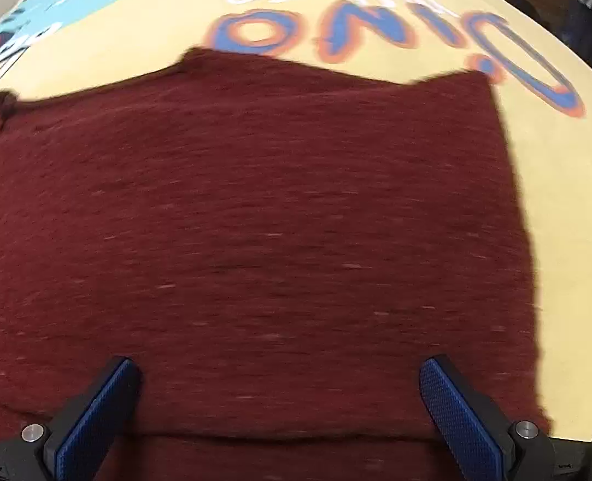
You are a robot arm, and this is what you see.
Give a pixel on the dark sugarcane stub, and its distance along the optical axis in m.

I can't tell, because I don't see any dark sugarcane stub.

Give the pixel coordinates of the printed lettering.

391,25

